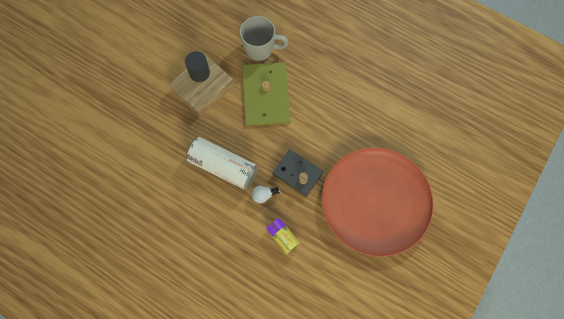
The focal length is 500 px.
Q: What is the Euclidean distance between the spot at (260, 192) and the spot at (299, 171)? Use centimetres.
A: approximately 9 centimetres
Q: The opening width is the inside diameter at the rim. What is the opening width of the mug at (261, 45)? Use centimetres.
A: approximately 7 centimetres
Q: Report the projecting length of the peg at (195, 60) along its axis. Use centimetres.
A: approximately 5 centimetres
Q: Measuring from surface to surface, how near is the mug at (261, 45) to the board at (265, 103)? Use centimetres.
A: approximately 1 centimetre
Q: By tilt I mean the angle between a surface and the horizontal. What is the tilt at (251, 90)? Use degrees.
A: approximately 0 degrees
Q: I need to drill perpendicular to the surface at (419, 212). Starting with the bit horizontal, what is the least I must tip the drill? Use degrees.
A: approximately 72 degrees
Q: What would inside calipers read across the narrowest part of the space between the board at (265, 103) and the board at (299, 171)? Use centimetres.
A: approximately 6 centimetres
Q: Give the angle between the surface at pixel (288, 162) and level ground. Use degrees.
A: approximately 0 degrees
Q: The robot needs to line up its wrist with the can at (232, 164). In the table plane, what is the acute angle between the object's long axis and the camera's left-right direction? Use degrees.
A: approximately 27 degrees
